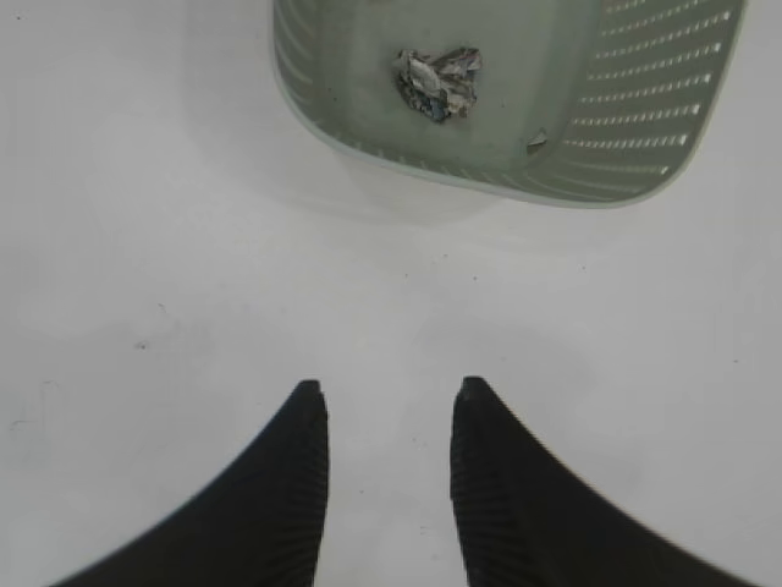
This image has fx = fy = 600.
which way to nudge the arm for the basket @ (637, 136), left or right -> Right
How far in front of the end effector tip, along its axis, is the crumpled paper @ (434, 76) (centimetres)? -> 15.2 centimetres
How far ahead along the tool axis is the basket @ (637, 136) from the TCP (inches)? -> 5.3 inches
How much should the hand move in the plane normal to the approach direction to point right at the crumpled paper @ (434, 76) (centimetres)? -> Right by 2.2 centimetres / up by 4.4 centimetres
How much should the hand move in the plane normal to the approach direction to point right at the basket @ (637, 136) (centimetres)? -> Right by 10.0 centimetres / up by 2.3 centimetres
